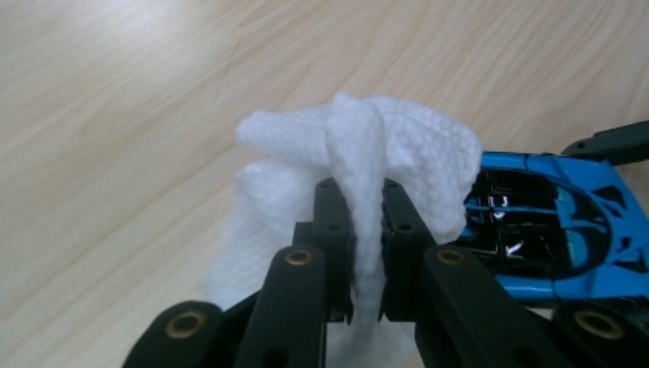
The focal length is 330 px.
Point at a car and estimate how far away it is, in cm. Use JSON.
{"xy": [554, 233], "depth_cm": 12.9}
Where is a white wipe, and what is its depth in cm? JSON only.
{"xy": [358, 141], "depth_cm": 9.5}
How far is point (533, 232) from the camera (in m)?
0.127
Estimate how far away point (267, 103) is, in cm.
17.3
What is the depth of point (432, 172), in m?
0.107
